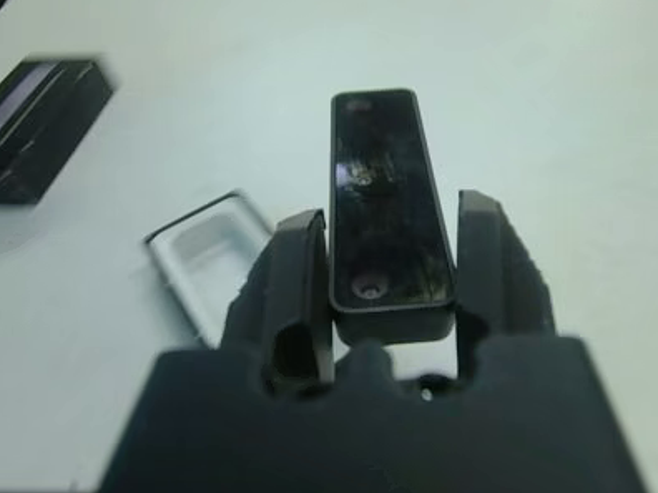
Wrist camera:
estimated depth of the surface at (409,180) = 0.12 m
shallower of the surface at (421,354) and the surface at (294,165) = the surface at (421,354)
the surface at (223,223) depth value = 0.23 m
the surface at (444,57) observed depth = 0.32 m
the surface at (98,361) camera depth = 0.22 m
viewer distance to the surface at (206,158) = 0.29 m
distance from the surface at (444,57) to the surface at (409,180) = 0.24 m
